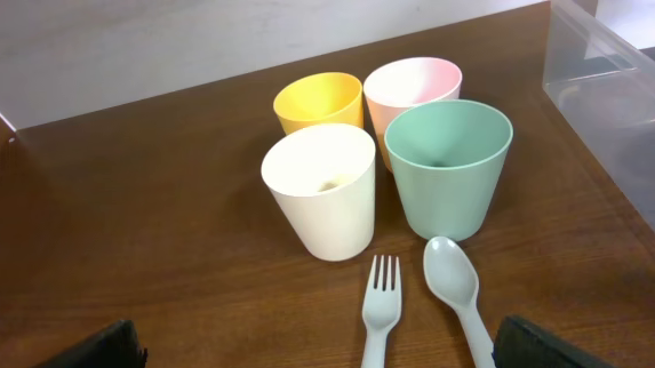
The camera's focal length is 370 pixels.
[request] What would it take, sideways and vertically, for the arm to point at the container near x=614, y=84?
[reply] Shift 20.4 cm right and 3.6 cm up.
[request] In the wrist image, what vertical offset does the yellow bowl near x=319, y=98 have from the end effector's pointing axis?
[reply] Roughly 1.0 cm up.
[request] Should the hand be moved left or right to match up with the fork near x=383, y=295?
[reply] That's right.
[request] Forward gap along the gripper's pointing direction between gripper tips and the yellow bowl near x=319, y=98?
[reply] Approx. 28.4 cm.
[request] Ignoring left-right and up-down, how far ahead of the fingers along the gripper's axis is the container near x=614, y=84?
[reply] I'd say 19.9 cm.
